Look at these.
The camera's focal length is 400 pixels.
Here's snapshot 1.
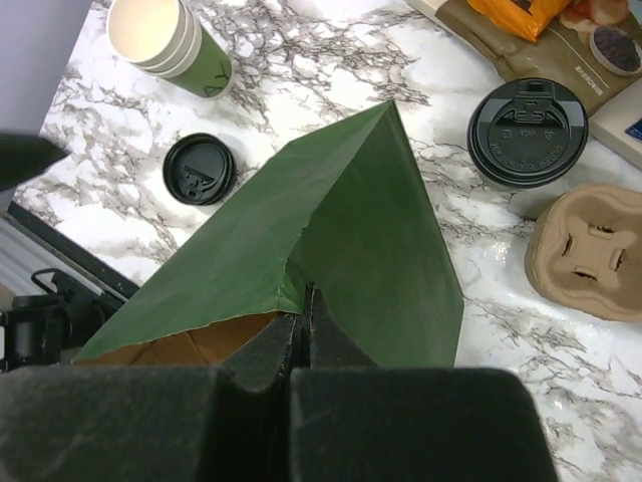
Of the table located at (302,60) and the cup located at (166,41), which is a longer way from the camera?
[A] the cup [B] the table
B
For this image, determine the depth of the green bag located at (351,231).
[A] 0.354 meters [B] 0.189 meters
B
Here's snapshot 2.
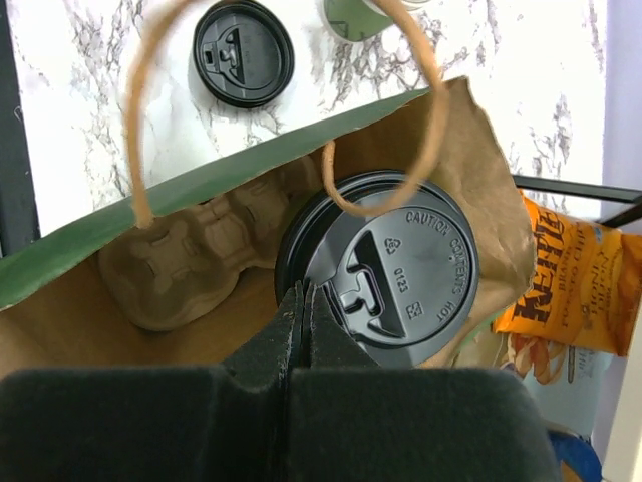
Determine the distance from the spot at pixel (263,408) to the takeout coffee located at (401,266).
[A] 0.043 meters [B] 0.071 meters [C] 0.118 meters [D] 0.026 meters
C
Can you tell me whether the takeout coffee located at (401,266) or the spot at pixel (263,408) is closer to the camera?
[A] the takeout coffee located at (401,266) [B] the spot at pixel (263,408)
B
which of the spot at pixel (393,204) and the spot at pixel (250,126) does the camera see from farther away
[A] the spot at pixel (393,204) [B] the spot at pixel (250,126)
B
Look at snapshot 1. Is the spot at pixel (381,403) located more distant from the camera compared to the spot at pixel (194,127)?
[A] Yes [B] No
B
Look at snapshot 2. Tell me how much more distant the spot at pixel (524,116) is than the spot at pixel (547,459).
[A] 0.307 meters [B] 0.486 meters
B
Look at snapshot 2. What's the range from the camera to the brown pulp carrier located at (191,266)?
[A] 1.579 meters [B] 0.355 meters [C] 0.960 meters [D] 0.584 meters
B
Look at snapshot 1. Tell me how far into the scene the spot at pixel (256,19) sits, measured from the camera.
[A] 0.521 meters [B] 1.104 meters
A
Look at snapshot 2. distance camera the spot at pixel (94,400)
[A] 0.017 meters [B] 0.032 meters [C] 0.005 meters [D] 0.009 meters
B
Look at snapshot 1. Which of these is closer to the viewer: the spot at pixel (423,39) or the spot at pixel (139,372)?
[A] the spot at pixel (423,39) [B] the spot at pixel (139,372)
B
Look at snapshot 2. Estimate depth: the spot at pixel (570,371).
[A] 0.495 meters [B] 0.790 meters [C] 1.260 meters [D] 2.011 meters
A
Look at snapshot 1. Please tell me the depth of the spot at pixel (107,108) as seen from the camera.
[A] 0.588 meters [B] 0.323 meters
A
